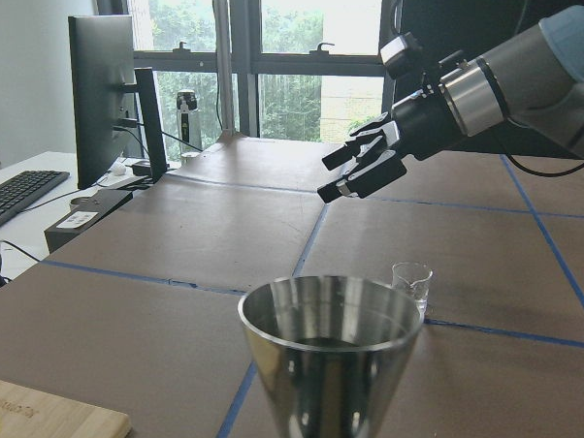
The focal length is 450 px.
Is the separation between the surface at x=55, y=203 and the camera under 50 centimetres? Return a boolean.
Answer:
false
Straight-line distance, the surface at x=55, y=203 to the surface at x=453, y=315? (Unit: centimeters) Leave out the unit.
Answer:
102.6
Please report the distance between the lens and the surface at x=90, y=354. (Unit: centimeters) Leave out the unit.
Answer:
52.0
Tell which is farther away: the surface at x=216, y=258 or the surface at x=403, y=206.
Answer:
surface at x=403, y=206
